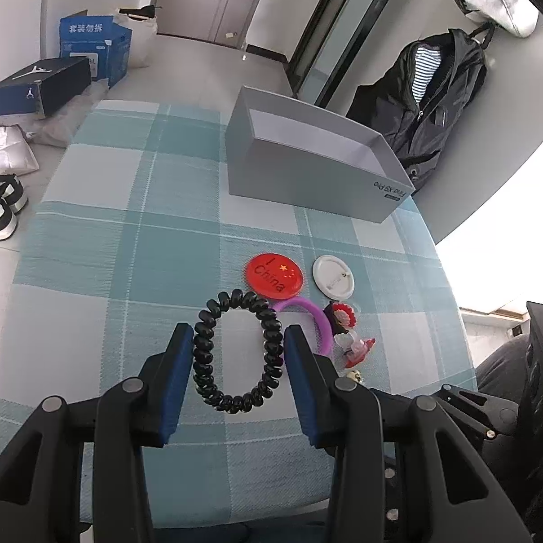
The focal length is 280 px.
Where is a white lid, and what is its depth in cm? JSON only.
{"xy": [331, 272], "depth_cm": 22.7}
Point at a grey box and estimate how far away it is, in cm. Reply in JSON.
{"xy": [296, 152], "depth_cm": 20.0}
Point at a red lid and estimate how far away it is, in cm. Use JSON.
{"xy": [273, 276], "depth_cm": 20.0}
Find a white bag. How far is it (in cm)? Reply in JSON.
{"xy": [143, 35], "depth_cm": 99.2}
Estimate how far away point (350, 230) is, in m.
0.266
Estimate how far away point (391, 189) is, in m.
0.238
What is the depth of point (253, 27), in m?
1.640
